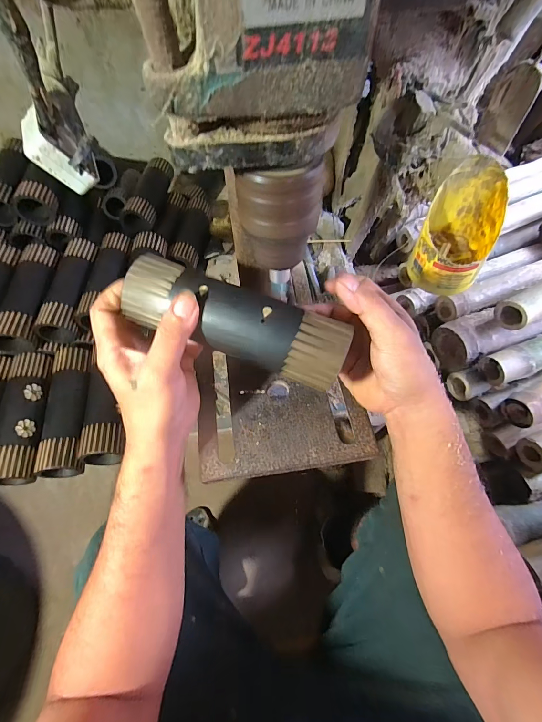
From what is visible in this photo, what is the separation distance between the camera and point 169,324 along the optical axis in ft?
0.779

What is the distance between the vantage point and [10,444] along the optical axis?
1.407 ft

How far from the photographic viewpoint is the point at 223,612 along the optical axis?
416 millimetres

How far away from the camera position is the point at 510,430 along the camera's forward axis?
0.494 meters

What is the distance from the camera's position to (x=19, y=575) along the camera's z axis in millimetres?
913

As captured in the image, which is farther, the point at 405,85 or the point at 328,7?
the point at 405,85

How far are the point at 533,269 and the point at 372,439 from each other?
507mm

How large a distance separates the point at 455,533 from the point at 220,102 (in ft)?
1.075

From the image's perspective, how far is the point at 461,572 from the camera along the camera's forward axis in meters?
0.275

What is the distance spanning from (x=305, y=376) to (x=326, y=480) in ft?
2.479

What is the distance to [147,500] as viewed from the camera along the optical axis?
26.3 cm

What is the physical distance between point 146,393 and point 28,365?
0.367 meters

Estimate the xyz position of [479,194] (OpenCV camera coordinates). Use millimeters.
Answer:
(268, -214, 423)

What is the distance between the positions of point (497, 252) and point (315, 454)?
0.611 meters

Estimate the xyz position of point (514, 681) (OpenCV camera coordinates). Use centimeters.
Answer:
(17.2, 22.6, 23.2)

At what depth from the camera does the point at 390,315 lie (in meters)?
0.239

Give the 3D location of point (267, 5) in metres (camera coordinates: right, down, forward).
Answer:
(-0.001, -0.094, 0.087)

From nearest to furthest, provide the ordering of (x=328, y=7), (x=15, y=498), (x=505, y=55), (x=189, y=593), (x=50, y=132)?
(x=328, y=7), (x=50, y=132), (x=189, y=593), (x=505, y=55), (x=15, y=498)

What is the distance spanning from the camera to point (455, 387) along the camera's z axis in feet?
1.776

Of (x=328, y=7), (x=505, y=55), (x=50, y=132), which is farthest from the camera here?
(x=505, y=55)

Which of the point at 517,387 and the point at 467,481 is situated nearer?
the point at 467,481

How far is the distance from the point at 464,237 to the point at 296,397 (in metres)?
0.363

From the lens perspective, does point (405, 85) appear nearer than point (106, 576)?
No
